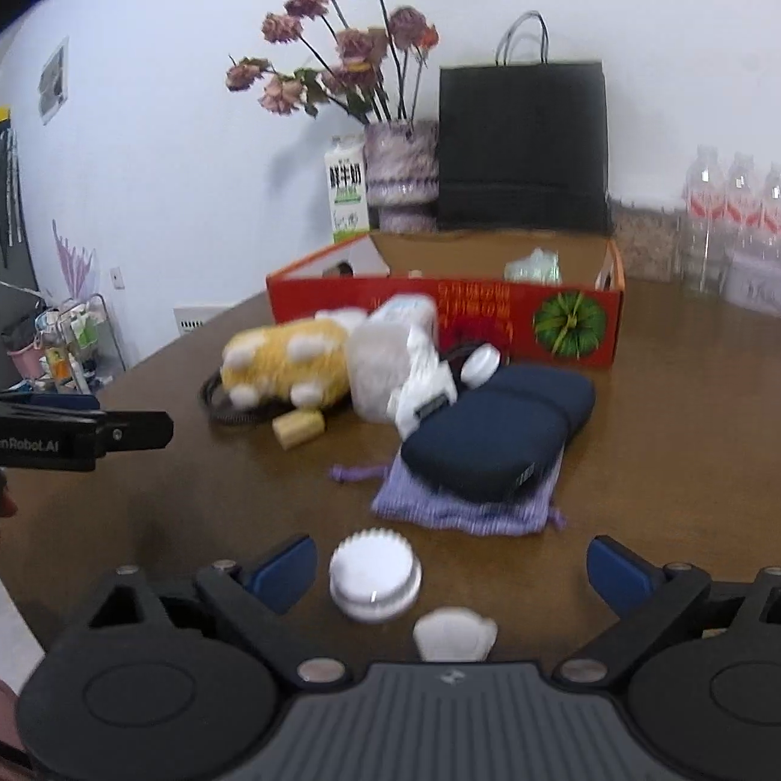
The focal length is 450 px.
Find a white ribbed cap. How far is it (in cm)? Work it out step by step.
Pixel: (374, 577)
Edges: (328, 576), (422, 576)
Span in the image = 422 − 328 = 94 px
True span ≈ 4.1 cm
Depth = focal length × true span ÷ span in the image = 450 × 4.1 ÷ 94 = 19.6 cm
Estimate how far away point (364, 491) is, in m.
0.250
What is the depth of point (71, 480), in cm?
26.5
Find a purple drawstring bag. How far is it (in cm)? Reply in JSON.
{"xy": [460, 511], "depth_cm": 21.8}
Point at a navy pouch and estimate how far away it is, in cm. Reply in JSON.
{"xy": [502, 427], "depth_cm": 22.4}
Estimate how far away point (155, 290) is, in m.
1.197
